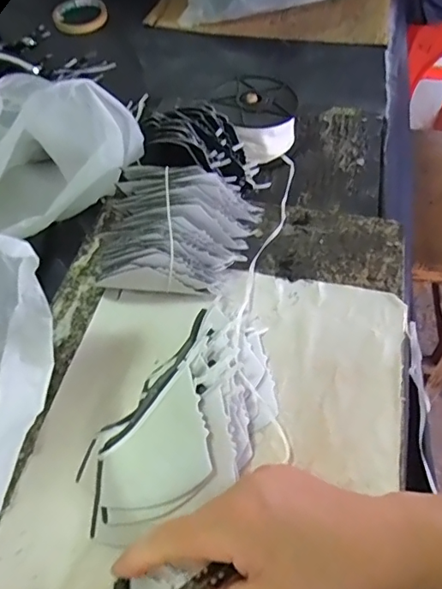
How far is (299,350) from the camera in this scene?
41.0cm

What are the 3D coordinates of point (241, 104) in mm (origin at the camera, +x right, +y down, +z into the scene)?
(21, -199, 522)

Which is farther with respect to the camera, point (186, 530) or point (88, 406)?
point (88, 406)

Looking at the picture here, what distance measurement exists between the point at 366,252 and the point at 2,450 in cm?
34.4

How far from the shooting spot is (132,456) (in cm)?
33.0

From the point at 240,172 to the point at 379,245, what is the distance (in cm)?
15.1

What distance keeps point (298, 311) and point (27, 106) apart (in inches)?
10.99

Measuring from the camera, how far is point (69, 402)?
1.275 feet

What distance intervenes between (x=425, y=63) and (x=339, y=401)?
1.333 m

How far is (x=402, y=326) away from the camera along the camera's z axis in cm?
41.3

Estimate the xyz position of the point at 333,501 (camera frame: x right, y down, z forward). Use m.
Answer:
(0.062, 0.114, 0.280)

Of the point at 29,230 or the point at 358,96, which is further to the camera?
the point at 358,96

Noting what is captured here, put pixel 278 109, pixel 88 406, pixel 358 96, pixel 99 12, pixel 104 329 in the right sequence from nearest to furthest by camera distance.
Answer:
pixel 88 406 → pixel 104 329 → pixel 278 109 → pixel 358 96 → pixel 99 12

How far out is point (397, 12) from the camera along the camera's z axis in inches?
31.37

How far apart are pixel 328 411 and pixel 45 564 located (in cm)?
21.2

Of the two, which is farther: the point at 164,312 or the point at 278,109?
the point at 278,109

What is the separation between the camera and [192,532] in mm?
266

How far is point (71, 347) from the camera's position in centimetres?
41.9

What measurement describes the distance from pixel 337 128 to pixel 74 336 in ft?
1.238

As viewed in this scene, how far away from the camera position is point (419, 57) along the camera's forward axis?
1365 millimetres

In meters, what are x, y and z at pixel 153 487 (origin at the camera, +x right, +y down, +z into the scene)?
(-0.042, 0.121, 0.324)

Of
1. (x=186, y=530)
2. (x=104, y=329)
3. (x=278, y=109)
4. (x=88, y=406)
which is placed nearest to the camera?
(x=186, y=530)

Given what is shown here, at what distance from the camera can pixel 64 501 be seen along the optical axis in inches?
13.54
